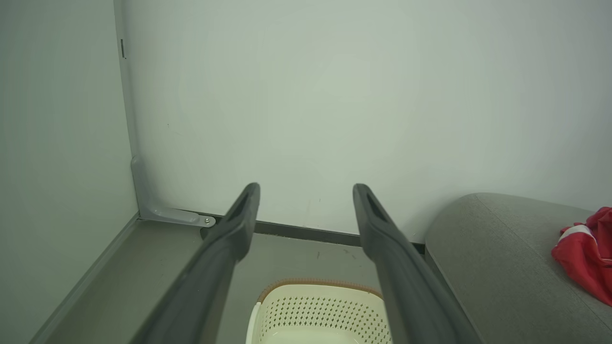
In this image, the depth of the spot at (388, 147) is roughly 0.642 m.
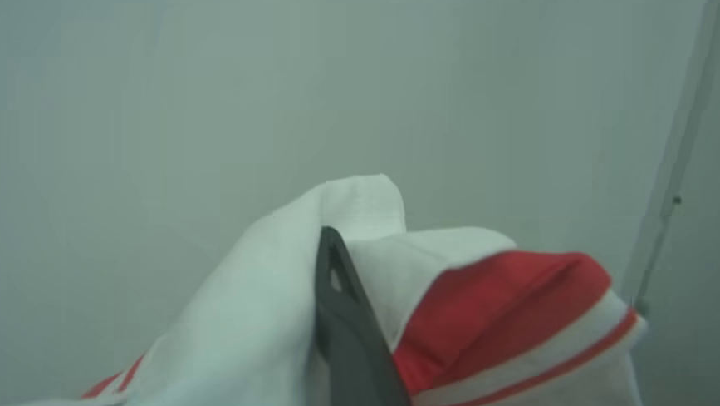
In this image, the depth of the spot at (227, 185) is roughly 0.386 m.
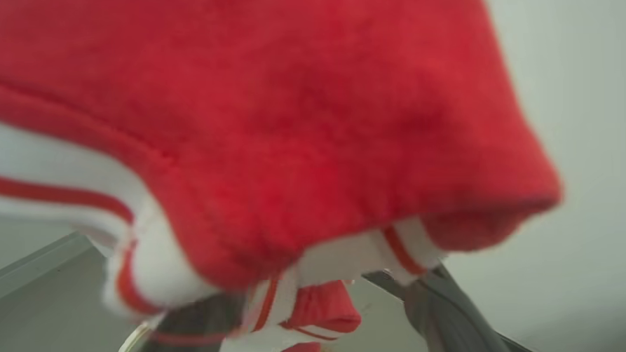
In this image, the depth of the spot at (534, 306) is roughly 0.490 m.
